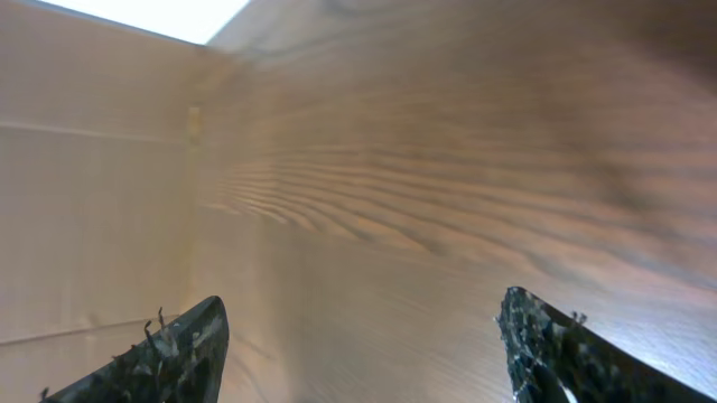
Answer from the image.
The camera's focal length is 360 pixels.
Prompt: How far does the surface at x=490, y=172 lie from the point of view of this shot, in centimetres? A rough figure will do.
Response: Roughly 24 centimetres

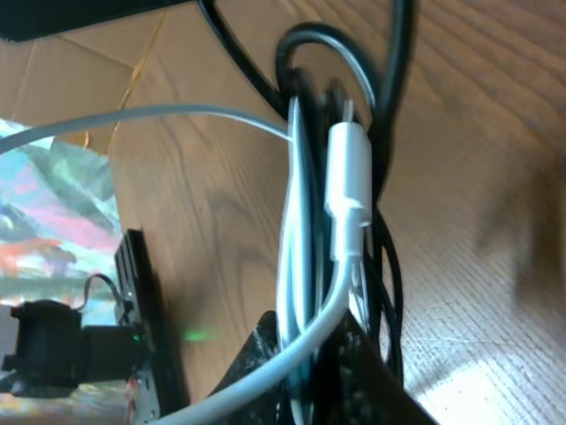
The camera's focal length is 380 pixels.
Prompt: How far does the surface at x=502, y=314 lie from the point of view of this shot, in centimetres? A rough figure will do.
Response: Roughly 20 centimetres

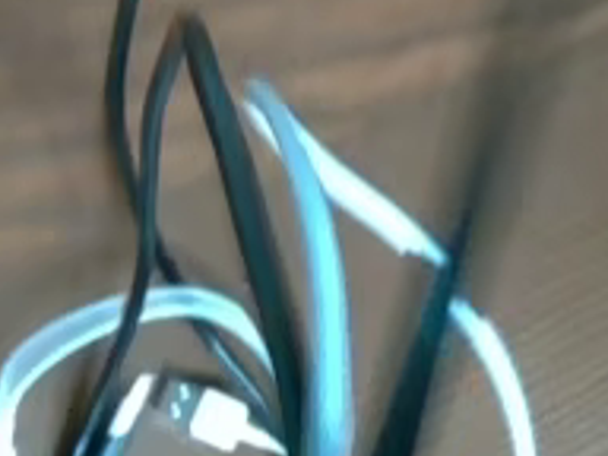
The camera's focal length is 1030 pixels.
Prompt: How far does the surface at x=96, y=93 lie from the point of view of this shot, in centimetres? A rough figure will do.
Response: Roughly 32 centimetres

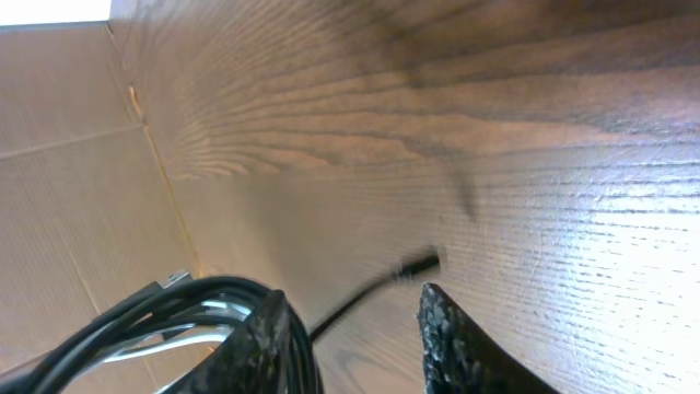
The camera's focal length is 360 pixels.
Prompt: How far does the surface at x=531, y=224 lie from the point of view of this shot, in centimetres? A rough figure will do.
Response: Roughly 16 centimetres

